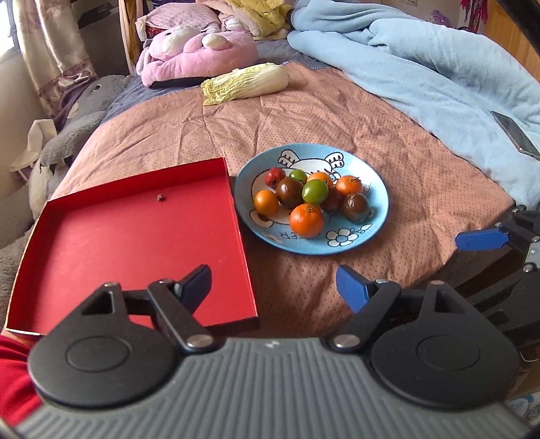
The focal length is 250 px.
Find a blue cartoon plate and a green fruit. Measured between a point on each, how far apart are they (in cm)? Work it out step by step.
Blue cartoon plate: at (340, 235), depth: about 29.7 cm
Green fruit: at (316, 189), depth: about 29.1 cm
Gap across the image: about 6.3 cm
Depth gap = 29.7 - 29.1 = 0.6 cm
Distance = sqrt(gap across the image^2 + depth gap^2) = sqrt(6.3^2 + 0.6^2) = 6.3 cm
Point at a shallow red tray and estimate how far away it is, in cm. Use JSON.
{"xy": [92, 236], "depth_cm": 29.1}
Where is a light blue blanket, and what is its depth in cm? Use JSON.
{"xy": [413, 51], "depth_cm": 47.5}
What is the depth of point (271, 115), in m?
0.482
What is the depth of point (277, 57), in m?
0.796
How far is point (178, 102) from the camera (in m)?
0.554
